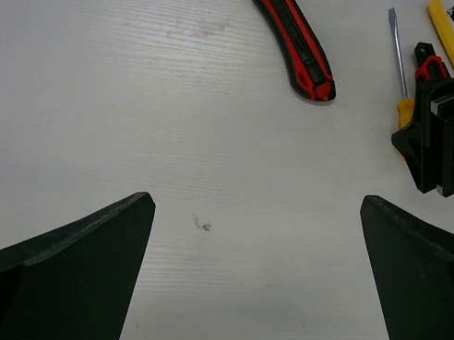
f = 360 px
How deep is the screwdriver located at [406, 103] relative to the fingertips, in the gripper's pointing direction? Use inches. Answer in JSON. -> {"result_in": 7.5}
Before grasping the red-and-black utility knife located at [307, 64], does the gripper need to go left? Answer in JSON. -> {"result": false}
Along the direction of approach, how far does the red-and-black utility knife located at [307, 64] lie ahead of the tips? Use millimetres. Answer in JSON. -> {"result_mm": 199}
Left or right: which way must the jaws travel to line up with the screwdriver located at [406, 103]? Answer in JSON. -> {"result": "right"}
